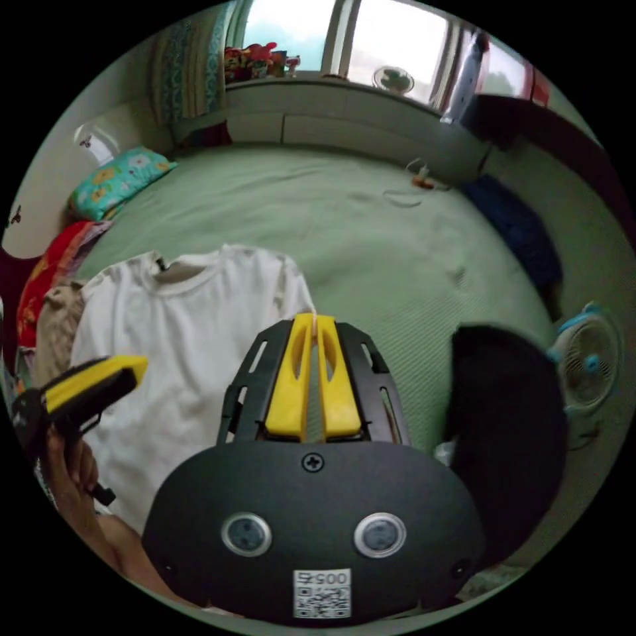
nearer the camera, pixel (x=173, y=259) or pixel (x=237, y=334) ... pixel (x=237, y=334)
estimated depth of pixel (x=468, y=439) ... 12.6 centimeters
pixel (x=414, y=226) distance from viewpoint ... 43.8 centimeters
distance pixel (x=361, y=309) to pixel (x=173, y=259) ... 36.8 centimeters
